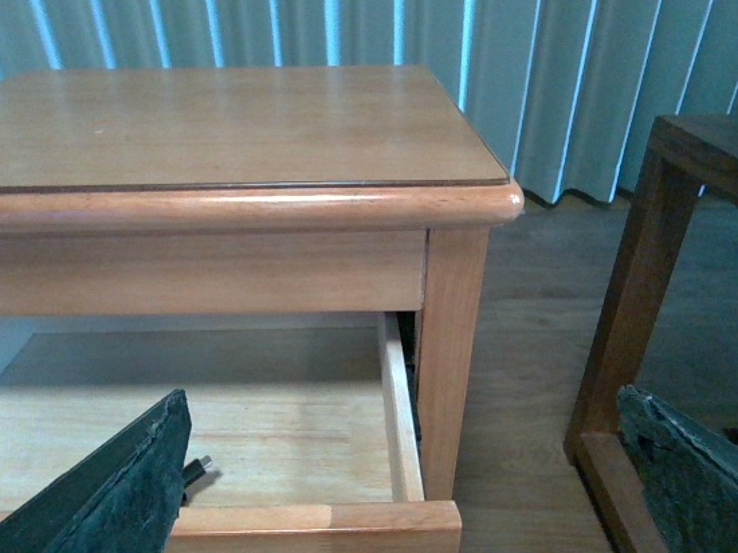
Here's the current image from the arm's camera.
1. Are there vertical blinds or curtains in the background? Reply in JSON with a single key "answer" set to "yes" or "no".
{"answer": "yes"}
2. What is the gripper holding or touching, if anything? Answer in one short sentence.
The gripper does not appear to be holding anything.
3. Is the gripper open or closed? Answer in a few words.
It is open.
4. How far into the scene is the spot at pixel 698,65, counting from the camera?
Approx. 1429 mm.
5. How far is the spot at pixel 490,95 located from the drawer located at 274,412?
Approx. 1247 mm.
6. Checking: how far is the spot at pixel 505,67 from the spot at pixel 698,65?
Approx. 517 mm.
